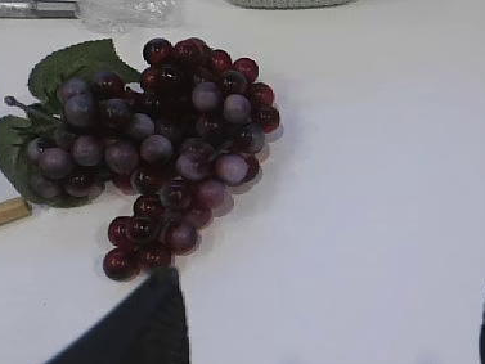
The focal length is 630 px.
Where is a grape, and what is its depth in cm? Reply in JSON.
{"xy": [120, 156], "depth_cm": 36.8}
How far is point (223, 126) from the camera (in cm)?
39.0
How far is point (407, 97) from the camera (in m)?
0.455
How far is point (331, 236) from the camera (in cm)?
38.4
